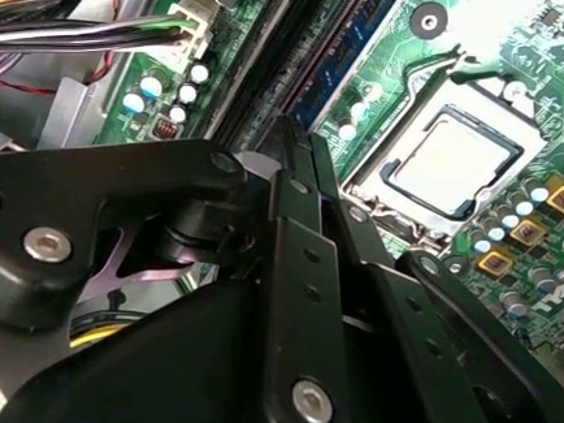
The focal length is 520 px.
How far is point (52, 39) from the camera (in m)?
0.130
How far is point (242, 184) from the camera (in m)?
0.119
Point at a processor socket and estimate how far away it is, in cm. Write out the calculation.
Location: (463, 143)
Edge pixels: (403, 216), (499, 98)
Size in pixels = sqrt((499 - 403)**2 + (216 - 98)**2) = 152 px
Physical size ~ 5.6 cm
Depth = focal length * physical size / size in pixels = 520 * 5.6 / 152 = 19.2 cm
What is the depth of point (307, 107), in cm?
18.5
